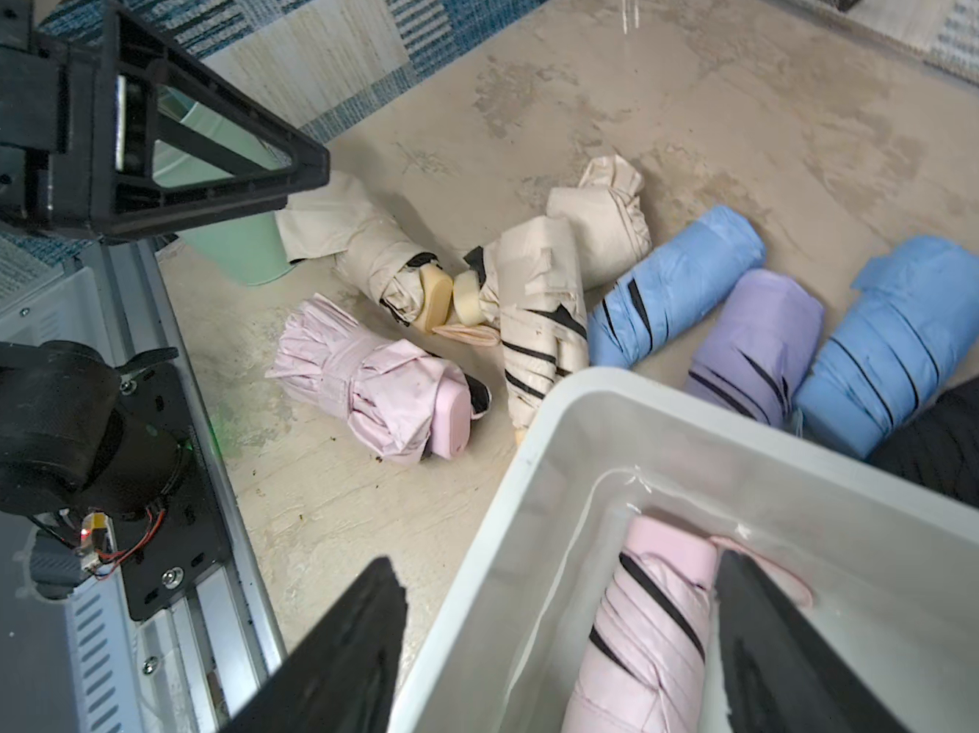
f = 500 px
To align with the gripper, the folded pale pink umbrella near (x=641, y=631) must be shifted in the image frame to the left.
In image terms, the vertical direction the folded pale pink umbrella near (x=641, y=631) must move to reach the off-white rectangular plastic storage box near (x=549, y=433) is up.
